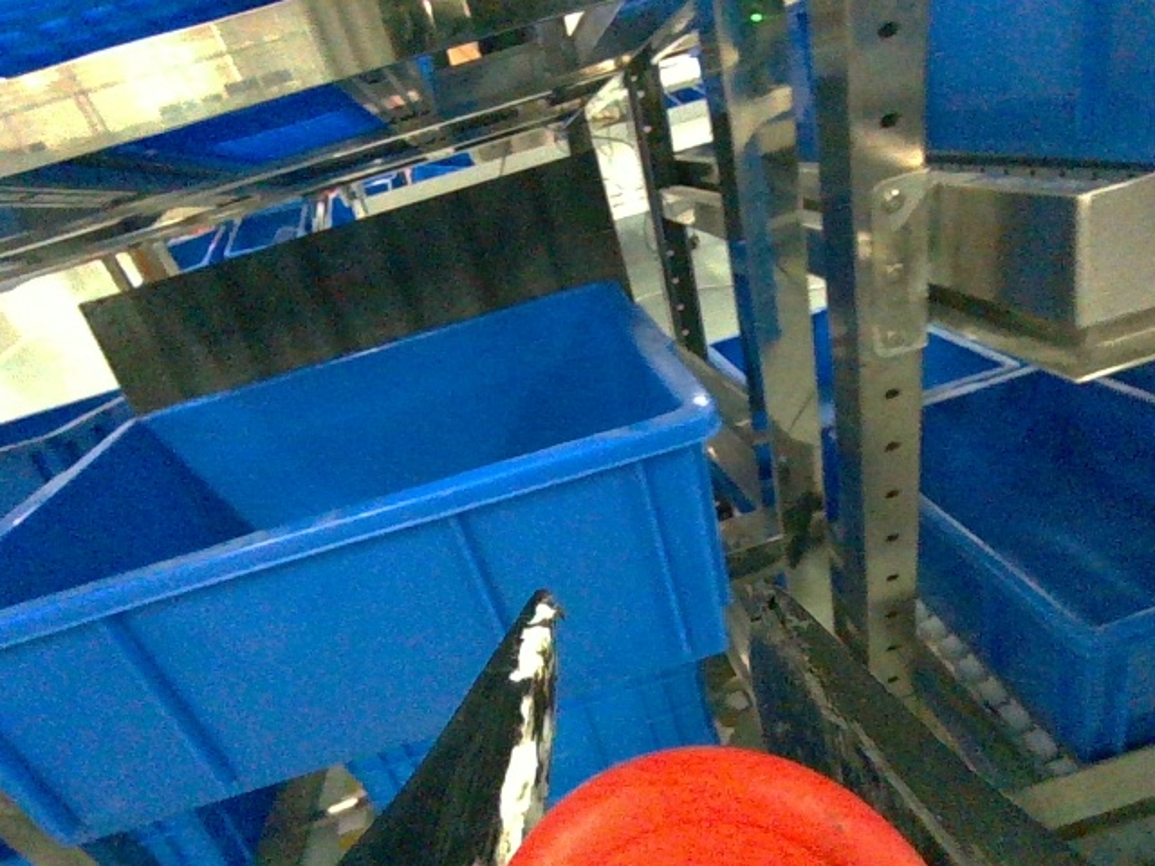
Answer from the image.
<question>checking depth order, the red button at (722,812) or the large blue bin at (388,524) nearer the camera?
[A] the large blue bin
[B] the red button</question>
<answer>B</answer>
<question>How wide is the dark ribbed panel at (361,289) where the fingers would close on it?
[A] 0.063 metres
[B] 0.108 metres</question>
<answer>B</answer>
<question>How long is the dark ribbed panel at (361,289) in reality?
[A] 0.252 metres
[B] 0.476 metres</question>
<answer>B</answer>
